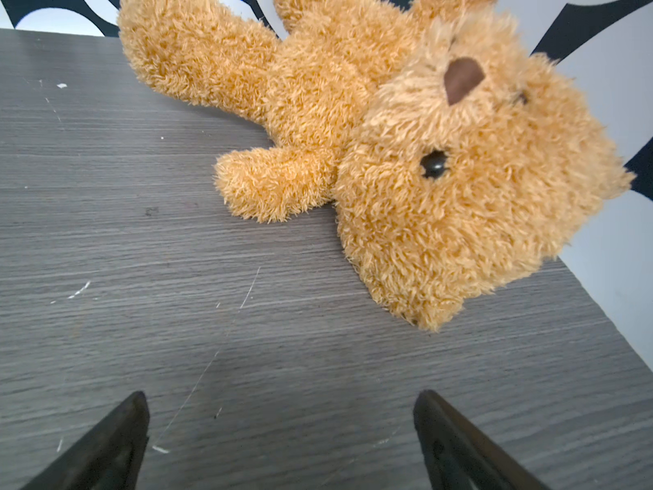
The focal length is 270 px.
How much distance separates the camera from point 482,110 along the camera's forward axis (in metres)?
0.125

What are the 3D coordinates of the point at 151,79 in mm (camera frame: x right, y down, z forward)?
(-135, -119, 193)

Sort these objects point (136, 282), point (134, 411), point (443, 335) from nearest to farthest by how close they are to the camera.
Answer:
point (134, 411) < point (136, 282) < point (443, 335)

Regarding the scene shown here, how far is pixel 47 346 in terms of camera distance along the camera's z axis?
11.1cm

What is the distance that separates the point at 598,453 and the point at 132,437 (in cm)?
21.1

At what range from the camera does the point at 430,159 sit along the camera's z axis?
132 mm

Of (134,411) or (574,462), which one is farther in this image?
(574,462)

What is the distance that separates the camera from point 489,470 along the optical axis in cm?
6.8

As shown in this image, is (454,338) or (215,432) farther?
(454,338)

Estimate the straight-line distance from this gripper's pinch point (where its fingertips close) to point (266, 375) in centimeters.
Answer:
4.3

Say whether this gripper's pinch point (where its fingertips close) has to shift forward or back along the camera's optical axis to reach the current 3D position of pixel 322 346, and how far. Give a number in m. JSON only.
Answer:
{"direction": "forward", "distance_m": 0.056}

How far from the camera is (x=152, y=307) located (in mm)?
134

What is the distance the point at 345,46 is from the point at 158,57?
0.133m

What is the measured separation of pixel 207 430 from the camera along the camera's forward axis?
11.3 cm

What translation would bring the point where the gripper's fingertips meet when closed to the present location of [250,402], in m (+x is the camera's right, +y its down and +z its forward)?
(-0.020, 0.018, 0.031)

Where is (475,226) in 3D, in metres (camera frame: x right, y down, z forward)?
(0.063, -0.008, 0.131)

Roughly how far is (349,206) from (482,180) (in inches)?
2.37

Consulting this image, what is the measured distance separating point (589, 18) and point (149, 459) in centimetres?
44.5

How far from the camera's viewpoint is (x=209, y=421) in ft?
0.377

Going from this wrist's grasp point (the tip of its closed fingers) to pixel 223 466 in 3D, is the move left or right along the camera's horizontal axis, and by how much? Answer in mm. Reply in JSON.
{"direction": "left", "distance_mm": 27}

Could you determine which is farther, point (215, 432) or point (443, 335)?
point (443, 335)

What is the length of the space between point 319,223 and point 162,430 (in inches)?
5.60

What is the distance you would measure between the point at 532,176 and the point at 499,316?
0.095m

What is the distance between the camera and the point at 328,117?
175 millimetres

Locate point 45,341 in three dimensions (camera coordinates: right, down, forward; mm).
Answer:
(-135, 44, 112)

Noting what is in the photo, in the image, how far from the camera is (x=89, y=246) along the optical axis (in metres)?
0.143

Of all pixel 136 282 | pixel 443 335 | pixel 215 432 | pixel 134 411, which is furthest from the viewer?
pixel 443 335
